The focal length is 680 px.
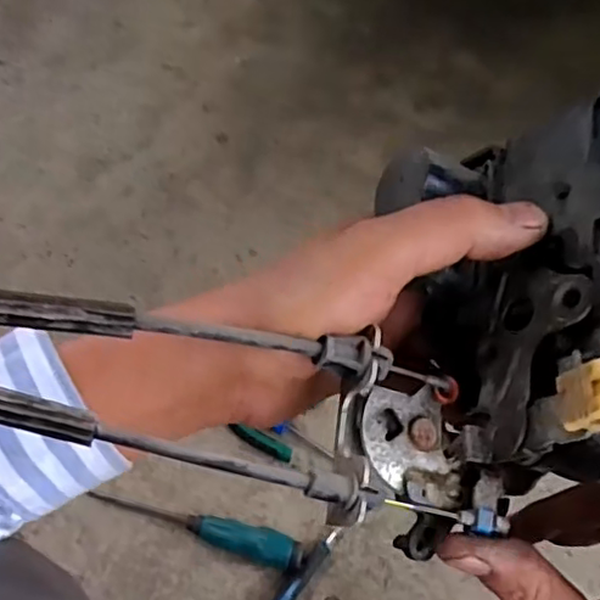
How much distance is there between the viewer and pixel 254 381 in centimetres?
23.8

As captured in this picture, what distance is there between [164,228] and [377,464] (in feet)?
1.913

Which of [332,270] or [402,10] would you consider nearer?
[332,270]

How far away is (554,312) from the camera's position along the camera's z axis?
9.18 inches

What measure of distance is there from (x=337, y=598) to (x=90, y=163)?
0.550 metres

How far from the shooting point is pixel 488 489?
0.785ft

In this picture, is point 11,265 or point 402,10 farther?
point 402,10

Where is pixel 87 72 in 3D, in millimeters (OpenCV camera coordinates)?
(-270, -286, 854)

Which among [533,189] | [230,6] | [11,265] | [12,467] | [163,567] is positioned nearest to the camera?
[12,467]

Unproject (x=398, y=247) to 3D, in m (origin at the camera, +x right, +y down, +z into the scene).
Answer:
(0.031, -0.016, 0.226)

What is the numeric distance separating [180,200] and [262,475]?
2.032 ft

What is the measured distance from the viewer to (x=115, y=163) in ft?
2.624

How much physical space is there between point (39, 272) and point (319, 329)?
1.927 feet

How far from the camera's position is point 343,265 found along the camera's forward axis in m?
0.227

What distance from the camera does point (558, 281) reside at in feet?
0.770

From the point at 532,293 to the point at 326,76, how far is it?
68.9cm

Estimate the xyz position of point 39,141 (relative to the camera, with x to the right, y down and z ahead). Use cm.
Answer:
(-31.4, -19.0, 80.1)

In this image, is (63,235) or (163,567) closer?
(163,567)

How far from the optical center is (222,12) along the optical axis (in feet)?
2.991

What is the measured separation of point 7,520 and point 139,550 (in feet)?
1.312

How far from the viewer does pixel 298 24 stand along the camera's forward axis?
90.6 cm

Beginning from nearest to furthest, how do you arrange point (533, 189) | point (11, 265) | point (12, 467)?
point (12, 467)
point (533, 189)
point (11, 265)

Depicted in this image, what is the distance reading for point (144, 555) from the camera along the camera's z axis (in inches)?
23.88
